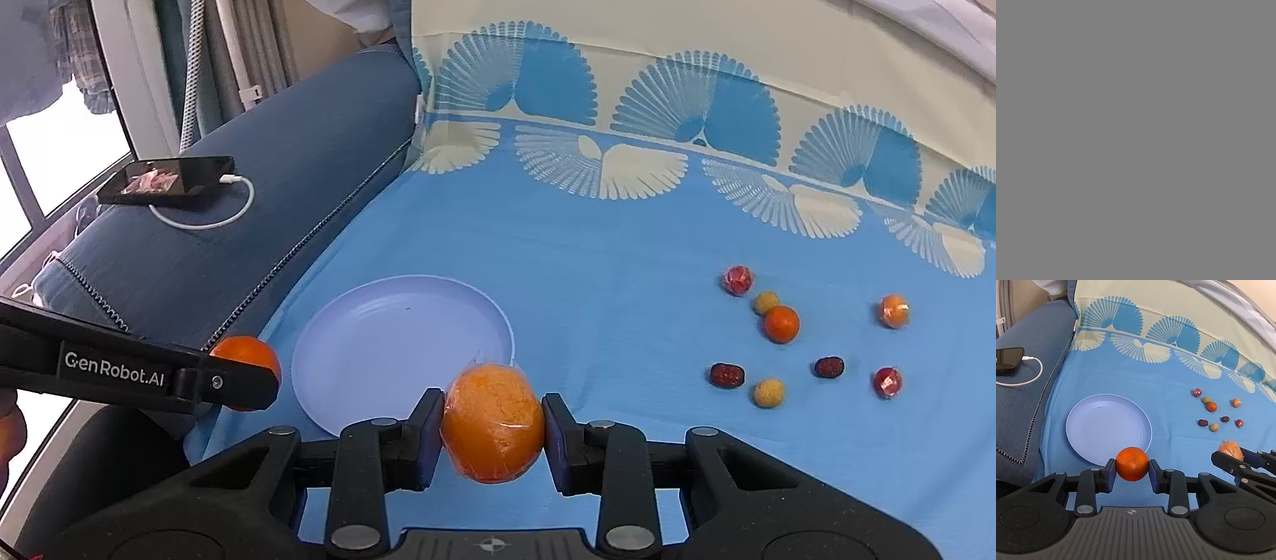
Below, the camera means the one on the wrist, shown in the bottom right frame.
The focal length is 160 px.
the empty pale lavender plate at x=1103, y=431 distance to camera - 37.0 cm
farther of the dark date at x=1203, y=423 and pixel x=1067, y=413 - The dark date at x=1203, y=423
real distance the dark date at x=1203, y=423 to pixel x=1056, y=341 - 50.6 cm
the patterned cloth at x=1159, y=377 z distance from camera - 56.3 cm
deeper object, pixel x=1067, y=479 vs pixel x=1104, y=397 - Pixel x=1104, y=397
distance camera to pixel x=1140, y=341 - 65.6 cm
